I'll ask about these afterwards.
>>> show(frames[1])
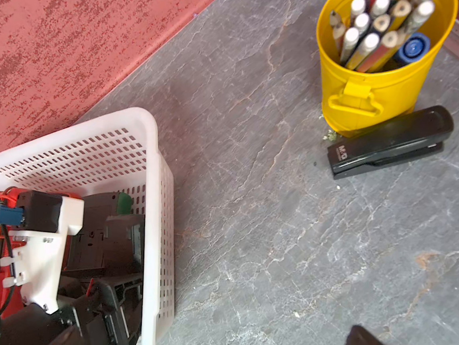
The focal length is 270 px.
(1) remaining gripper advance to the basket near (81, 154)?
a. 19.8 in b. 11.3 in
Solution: b
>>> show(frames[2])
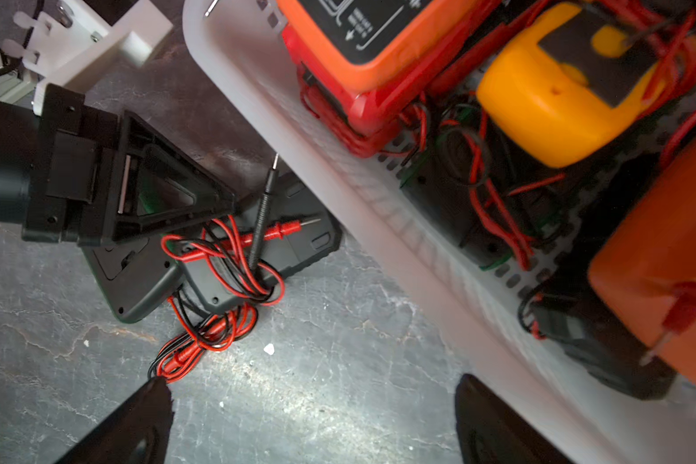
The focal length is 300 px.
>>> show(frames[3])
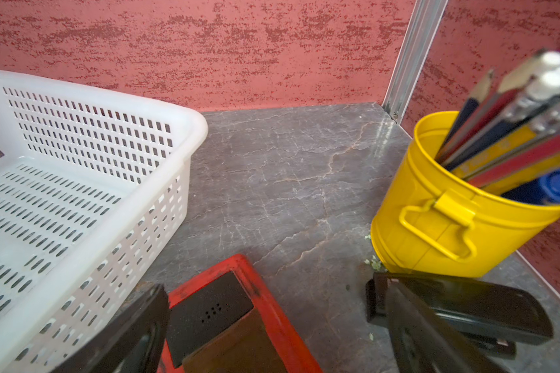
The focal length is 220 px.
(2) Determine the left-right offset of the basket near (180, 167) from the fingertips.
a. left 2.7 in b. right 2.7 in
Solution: a
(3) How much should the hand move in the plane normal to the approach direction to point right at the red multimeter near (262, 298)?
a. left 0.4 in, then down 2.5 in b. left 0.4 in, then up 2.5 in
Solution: a
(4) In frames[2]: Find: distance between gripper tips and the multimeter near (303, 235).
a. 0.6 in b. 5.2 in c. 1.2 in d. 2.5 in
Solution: b
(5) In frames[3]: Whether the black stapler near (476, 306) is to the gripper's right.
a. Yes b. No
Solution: a
